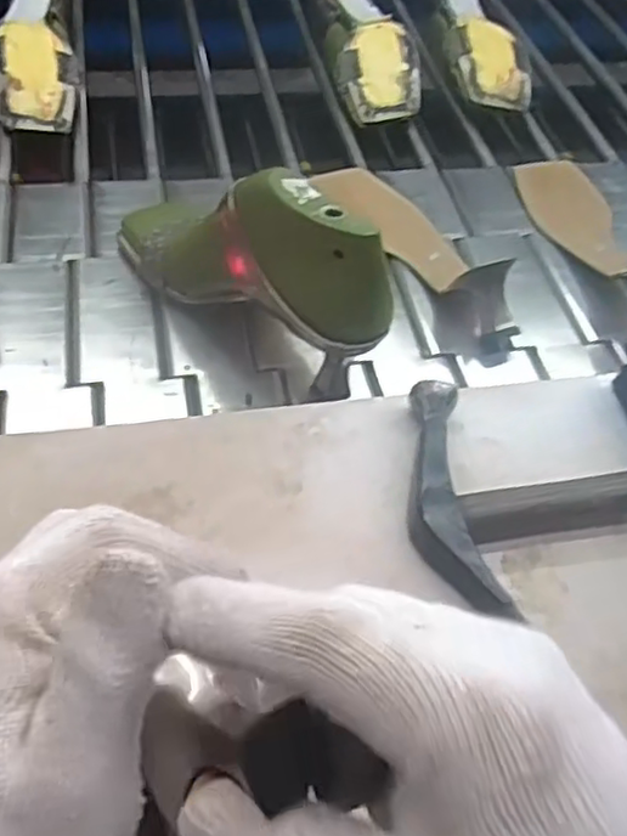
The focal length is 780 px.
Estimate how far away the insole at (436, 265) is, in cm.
63.2
